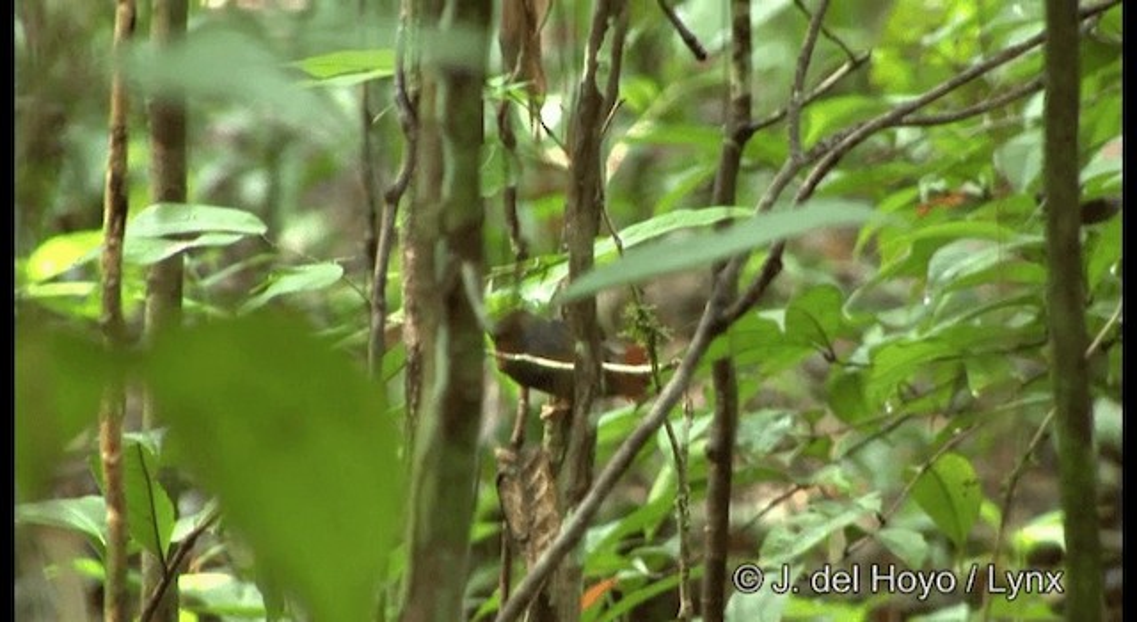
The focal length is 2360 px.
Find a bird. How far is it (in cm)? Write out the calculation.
Location: (555, 358)
Opposite edges: (491, 338), (649, 381)
Span in pixels = sqrt((649 - 491)^2 + (381 - 338)^2) = 164 px
Physical span: about 13.0 cm
Depth = focal length * physical span / span in pixels = 2360 * 13.0 / 164 = 187.1 cm
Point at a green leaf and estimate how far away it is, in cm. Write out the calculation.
Location: (718, 246)
Opposite edges: (565, 288), (871, 210)
Span in pixels = sqrt((871 - 565)^2 + (288 - 210)^2) = 316 px
Physical span: about 14.2 cm
Depth = focal length * physical span / span in pixels = 2360 * 14.2 / 316 = 106.1 cm
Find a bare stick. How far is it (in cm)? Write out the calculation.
Location: (389, 207)
Opposite edges: (375, 377), (407, 7)
Span in pixels = sqrt((407 - 375)^2 + (377 - 7)^2) = 371 px
Physical span: about 26.5 cm
Depth = focal length * physical span / span in pixels = 2360 * 26.5 / 371 = 168.6 cm
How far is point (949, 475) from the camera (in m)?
2.269
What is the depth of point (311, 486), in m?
1.005
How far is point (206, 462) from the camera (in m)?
1.004
